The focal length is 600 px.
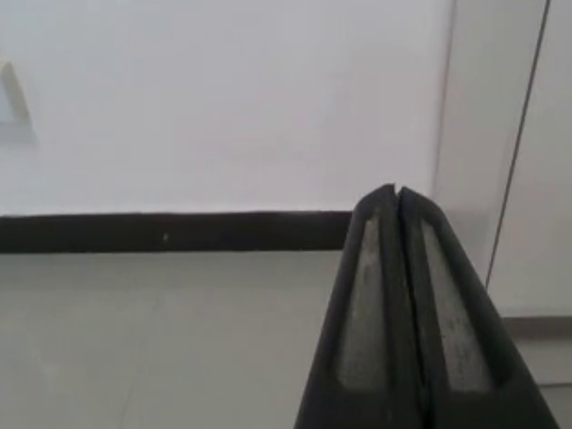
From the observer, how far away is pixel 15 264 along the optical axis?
33.95 inches

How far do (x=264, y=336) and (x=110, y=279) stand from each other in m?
0.234

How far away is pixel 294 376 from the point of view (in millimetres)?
708

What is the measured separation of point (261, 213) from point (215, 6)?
276 millimetres

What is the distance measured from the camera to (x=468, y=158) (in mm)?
603

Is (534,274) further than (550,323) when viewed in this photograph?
No

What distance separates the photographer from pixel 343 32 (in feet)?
2.231

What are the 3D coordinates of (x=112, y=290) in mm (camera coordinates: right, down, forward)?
(-231, 103, 820)

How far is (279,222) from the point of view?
0.828m

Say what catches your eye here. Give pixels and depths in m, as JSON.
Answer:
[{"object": "floor", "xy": [131, 391], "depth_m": 0.713}]

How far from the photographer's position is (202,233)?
0.841 m

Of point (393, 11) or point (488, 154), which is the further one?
point (393, 11)

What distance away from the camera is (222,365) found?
0.729 m

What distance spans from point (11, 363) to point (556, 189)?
0.653 meters

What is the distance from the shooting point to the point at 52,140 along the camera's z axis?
2.555 feet

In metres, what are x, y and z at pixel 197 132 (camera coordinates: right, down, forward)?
(-0.110, -0.101, 0.764)

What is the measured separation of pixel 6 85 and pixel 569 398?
75.2cm
